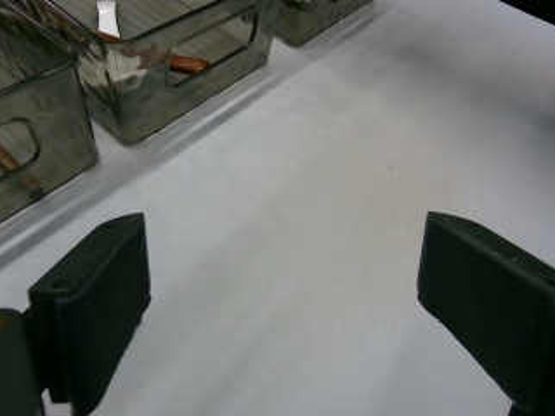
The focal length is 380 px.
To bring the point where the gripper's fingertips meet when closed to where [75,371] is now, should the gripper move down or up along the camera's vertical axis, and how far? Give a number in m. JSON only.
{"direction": "down", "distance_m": 0.022}

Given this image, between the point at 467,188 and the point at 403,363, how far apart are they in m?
0.147

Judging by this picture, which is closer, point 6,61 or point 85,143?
point 85,143

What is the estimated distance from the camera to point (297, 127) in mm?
286

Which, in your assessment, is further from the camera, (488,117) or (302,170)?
(488,117)

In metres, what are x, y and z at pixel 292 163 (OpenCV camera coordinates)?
(0.010, -0.031, 0.264)

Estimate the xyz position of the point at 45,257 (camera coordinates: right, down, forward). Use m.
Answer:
(-0.124, 0.026, 0.193)

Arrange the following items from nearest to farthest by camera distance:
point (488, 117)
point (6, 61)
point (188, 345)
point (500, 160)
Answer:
point (188, 345)
point (6, 61)
point (500, 160)
point (488, 117)

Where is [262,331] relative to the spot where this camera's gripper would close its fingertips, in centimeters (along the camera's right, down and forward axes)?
(-1.1, 5.7, 8.3)

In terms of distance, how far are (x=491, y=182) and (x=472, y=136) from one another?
0.161 feet

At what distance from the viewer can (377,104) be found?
319mm

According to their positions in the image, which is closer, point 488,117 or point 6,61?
point 6,61

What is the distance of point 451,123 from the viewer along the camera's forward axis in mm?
325

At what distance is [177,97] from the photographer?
247 millimetres

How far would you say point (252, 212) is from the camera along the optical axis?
0.775ft

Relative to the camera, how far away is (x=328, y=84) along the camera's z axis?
322 millimetres

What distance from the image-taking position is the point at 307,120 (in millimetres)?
292

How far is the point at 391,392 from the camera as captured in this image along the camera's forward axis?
0.636 feet

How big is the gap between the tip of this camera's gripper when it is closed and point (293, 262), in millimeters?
112

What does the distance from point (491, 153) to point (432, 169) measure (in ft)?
0.207

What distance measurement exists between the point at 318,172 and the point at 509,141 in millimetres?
181

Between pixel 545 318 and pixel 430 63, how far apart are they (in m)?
0.357

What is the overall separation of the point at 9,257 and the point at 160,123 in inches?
4.74

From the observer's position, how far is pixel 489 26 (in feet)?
1.440

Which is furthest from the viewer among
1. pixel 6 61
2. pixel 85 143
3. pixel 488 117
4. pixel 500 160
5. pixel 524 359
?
pixel 488 117

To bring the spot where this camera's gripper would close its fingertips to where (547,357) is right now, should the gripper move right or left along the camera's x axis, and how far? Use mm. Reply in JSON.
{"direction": "right", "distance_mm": 44}

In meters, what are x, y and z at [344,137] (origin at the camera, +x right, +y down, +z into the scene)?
(0.050, -0.053, 0.289)
